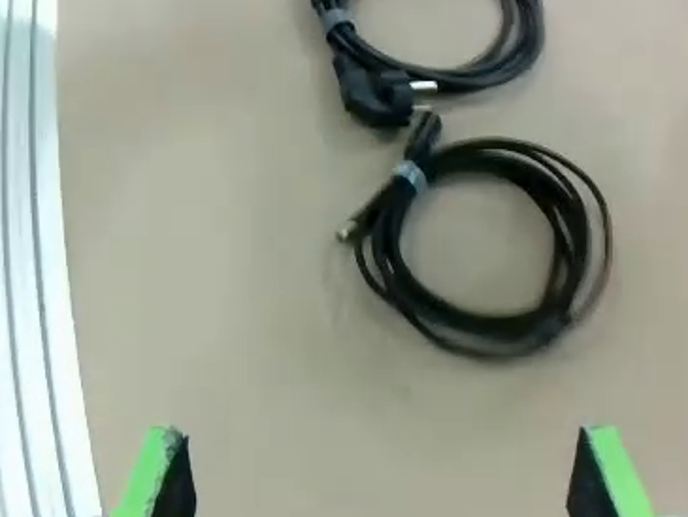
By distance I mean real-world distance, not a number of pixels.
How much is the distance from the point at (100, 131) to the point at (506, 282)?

27.5 cm

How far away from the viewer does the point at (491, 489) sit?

34.8 cm

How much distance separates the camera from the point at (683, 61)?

45.1 cm

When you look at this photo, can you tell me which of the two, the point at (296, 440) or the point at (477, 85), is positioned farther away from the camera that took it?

the point at (477, 85)

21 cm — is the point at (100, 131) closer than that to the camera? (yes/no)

no

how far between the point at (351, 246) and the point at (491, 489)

15.9 cm

